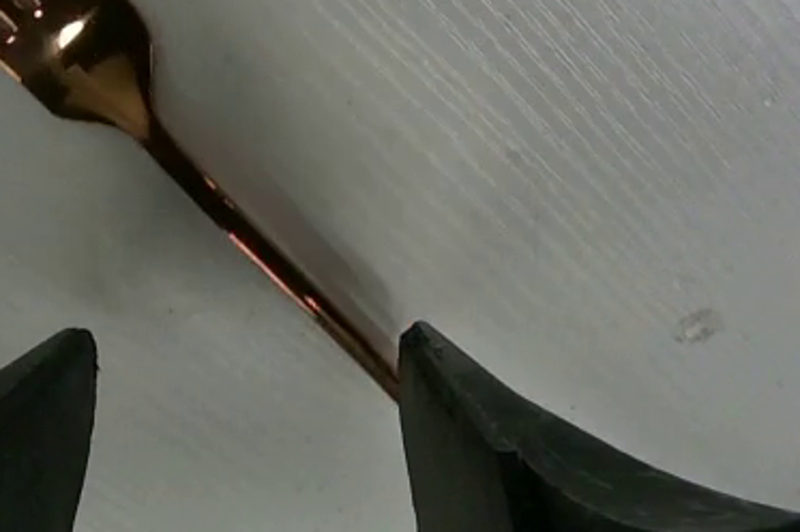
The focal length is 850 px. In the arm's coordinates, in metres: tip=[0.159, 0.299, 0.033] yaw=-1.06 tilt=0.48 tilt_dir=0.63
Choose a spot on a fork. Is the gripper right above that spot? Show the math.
Fork: at (28, 3)
Spot straight below the gripper: (251, 312)
Gap right in the picture: about -0.034 m
Gap up in the picture: about 0.058 m
Picture right, in the arm's axes = (cos(yaw), sin(yaw)) = (cos(-1.06), sin(-1.06)) = (0.489, -0.872)
Picture up, in the arm's axes = (-sin(yaw), cos(yaw)) = (0.872, 0.489)
Move = gap right * picture right + gap up * picture up = -0.034 * (0.489, -0.872) + 0.058 * (0.872, 0.489) = (0.034, 0.058) m
Goal = tip + move = (0.159, 0.299) + (0.034, 0.058) = (0.193, 0.357) m
Distance to move = sqrt(0.034^2 + 0.058^2) = 0.067 m
Lined up (within 0.02 m)? 0.067 >= 0.02, so no
